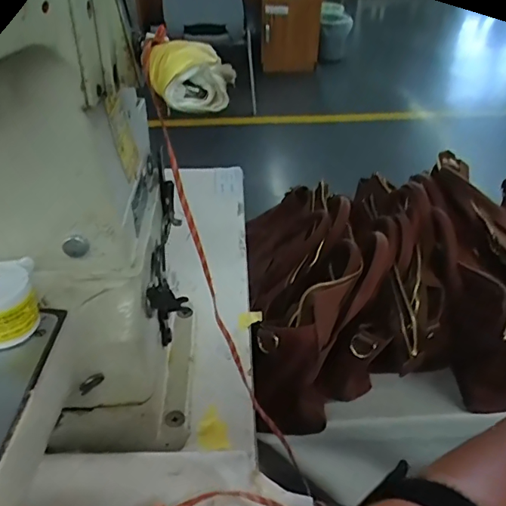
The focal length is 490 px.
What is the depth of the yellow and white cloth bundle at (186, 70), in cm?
25.1
